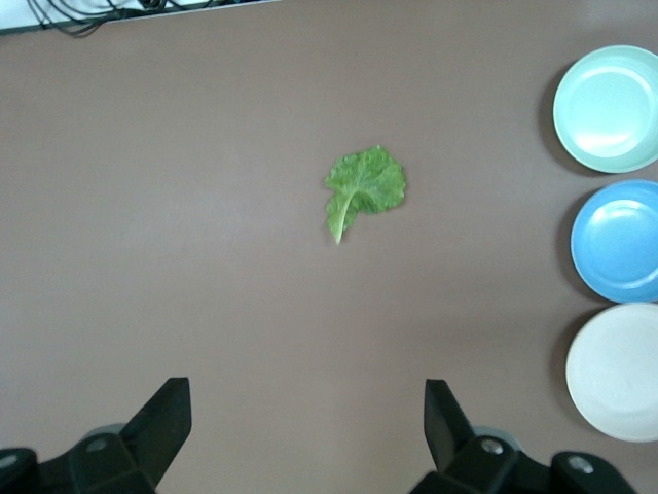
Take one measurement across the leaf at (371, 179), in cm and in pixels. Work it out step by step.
Physical size ≈ 14.1 cm
Opposite edges: (325, 209), (397, 163)
Size in the image = √((397 − 325)² + (209 − 163)²) = 85 px
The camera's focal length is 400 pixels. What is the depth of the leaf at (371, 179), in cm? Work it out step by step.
Distance from the camera = focal length × physical size ÷ size in the image = 400 × 14.1 ÷ 85 = 66.4 cm
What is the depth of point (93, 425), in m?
0.719
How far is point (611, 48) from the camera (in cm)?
62.6
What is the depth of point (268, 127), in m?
0.684
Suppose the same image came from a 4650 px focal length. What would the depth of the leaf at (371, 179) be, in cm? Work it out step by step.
Distance from the camera = focal length × physical size ÷ size in the image = 4650 × 14.1 ÷ 85 = 771.4 cm
